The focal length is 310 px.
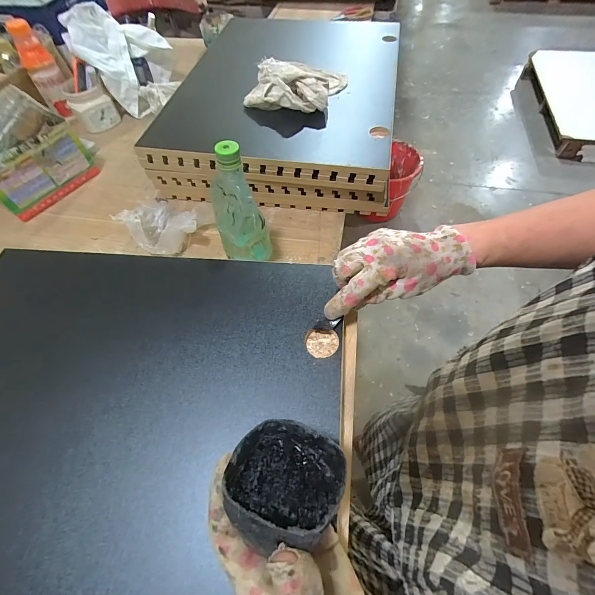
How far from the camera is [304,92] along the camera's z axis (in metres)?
0.559

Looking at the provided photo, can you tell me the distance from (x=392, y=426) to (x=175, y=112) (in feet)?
2.245

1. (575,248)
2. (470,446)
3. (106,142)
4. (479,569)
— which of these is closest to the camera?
(479,569)

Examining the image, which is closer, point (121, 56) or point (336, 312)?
point (336, 312)

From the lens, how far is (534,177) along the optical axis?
1737 mm

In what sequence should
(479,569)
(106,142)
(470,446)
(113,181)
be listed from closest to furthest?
(479,569), (470,446), (113,181), (106,142)

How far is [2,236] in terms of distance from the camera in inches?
22.96

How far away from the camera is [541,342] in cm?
19.9

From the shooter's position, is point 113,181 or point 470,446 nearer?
point 470,446

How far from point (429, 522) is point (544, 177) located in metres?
2.124

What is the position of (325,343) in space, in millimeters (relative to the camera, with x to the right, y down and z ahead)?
(30, 49, 330)

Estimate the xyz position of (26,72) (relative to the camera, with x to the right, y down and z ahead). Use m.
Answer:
(-0.591, -0.491, 0.685)

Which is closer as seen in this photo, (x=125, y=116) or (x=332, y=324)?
(x=332, y=324)

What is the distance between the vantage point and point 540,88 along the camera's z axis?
81.28 inches

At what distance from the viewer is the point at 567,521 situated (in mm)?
136

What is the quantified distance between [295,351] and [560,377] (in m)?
0.205

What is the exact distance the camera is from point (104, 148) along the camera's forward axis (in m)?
0.740

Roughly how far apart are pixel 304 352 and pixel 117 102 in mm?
821

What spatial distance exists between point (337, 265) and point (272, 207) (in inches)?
13.06

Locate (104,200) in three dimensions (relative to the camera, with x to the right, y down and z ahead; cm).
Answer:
(-39.3, -19.8, 63.7)

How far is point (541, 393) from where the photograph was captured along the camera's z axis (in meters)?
0.187

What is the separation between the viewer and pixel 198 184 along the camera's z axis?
23.23 inches
